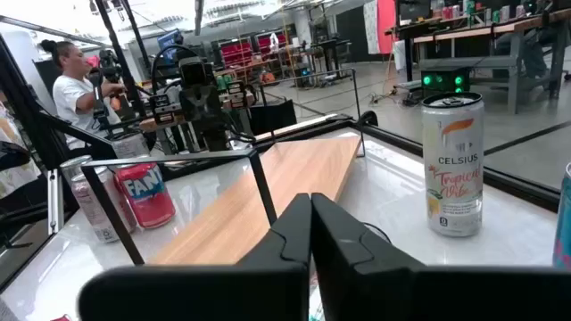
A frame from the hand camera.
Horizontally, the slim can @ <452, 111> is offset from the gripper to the right.
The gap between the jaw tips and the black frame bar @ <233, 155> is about 10.9 cm.
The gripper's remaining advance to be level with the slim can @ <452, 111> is 18.0 cm.
